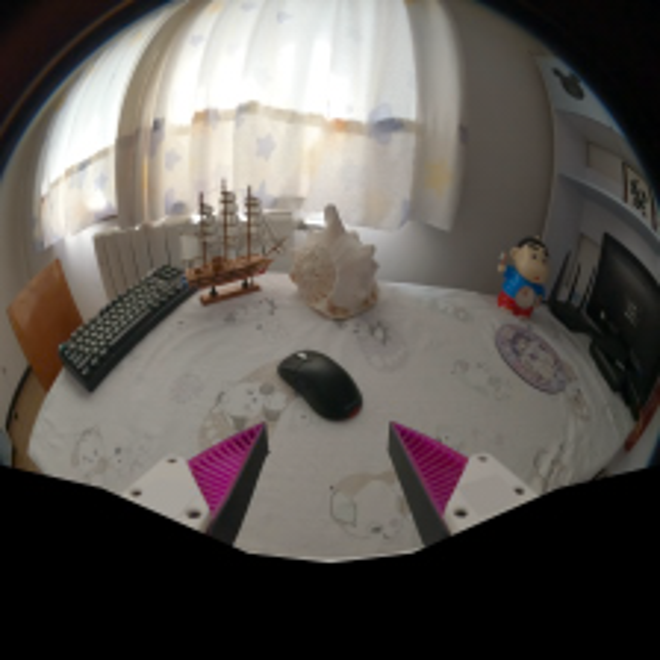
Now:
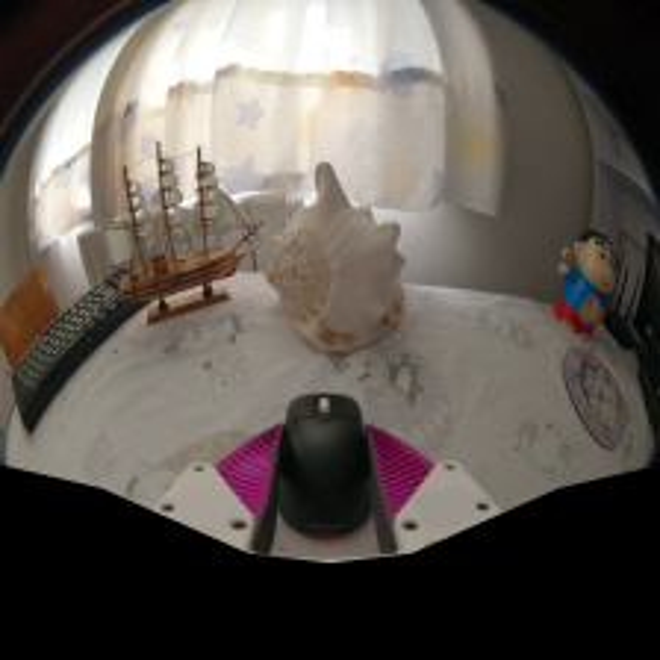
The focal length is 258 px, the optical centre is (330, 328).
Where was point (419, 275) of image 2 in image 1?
[389, 274]
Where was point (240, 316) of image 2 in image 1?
[272, 300]
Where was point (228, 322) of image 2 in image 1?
[265, 303]
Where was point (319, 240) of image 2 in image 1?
[328, 253]
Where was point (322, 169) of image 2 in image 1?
[329, 209]
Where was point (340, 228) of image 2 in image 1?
[341, 246]
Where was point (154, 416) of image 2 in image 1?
[230, 356]
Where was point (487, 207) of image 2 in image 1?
[443, 224]
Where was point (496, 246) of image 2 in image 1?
[453, 252]
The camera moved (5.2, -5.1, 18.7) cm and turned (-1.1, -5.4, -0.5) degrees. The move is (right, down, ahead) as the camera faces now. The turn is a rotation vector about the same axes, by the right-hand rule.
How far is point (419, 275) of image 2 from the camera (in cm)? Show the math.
Same point in image 1: (389, 274)
Lens distortion: small
Corrected for the turn = (389, 274) rotated by (1.1, 5.4, 0.5) degrees = (416, 268)
Parallax in y = 268 − 275 = -7 px, too small to triangulate
Estimated depth ≈ 67.0 cm
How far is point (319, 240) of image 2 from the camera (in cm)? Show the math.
Same point in image 1: (328, 253)
Lens distortion: small
Corrected for the turn = (328, 253) rotated by (1.1, 5.4, 0.5) degrees = (353, 247)
Parallax in x = 353 − 319 = 34 px
Pixels from centre = 353 − 330 = 23 px
Depth = (focal length × move right − pixels from centre × move ahead) / parallax = (258 × 5.2 − 23 × 18.7) / 34 = (1341.6 − 430.1) / 34 = 911.5 / 34 = 26.8 cm
